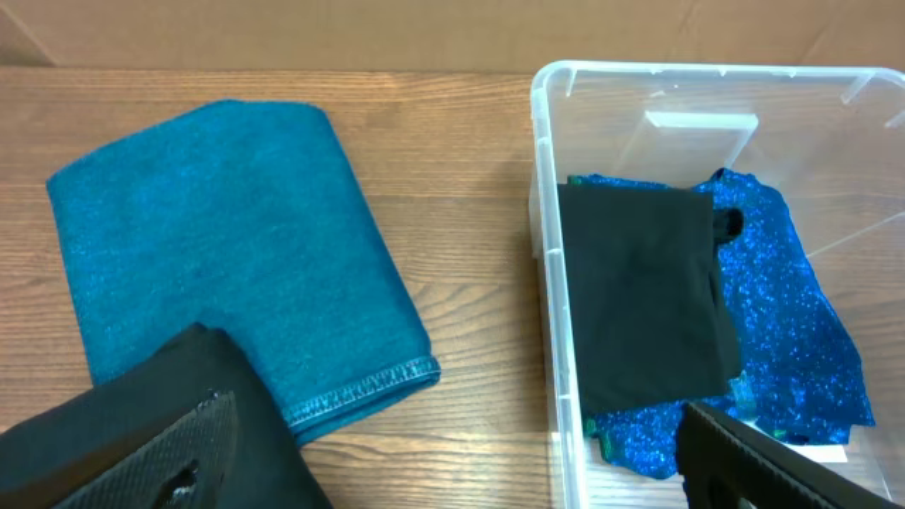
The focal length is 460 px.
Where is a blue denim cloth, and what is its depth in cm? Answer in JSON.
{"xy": [218, 228], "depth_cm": 35.5}
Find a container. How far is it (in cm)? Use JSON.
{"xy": [661, 122], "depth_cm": 35.3}
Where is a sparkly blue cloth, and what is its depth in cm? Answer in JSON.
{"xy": [799, 393], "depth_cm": 32.3}
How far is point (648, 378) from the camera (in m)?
0.301
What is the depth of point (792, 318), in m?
0.341
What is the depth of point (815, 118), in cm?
36.0
